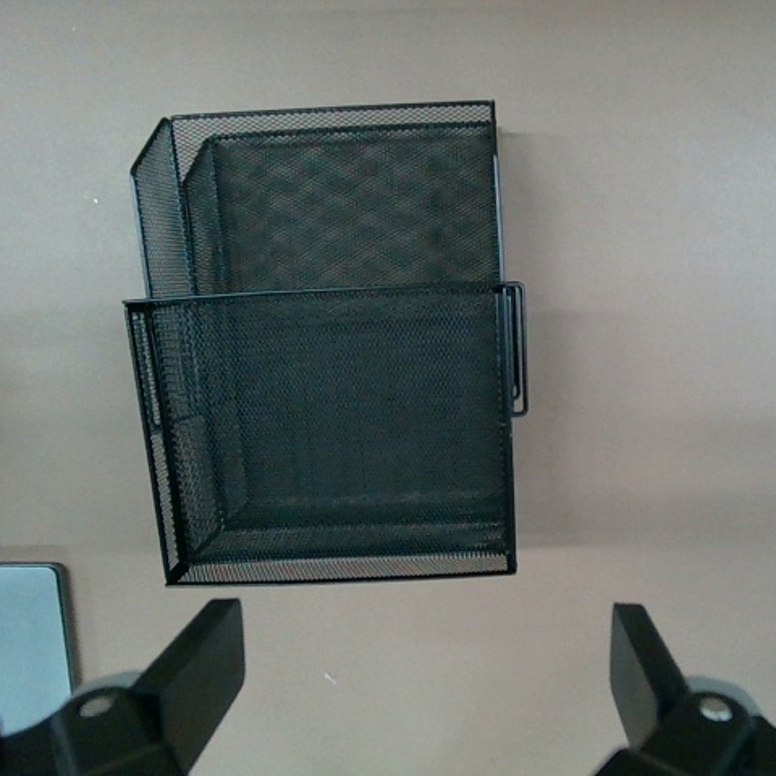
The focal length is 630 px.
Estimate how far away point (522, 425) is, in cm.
56.7
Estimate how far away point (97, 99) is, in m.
0.52
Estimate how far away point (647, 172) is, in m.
0.53
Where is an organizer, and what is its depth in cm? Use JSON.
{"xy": [328, 332], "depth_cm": 54.9}
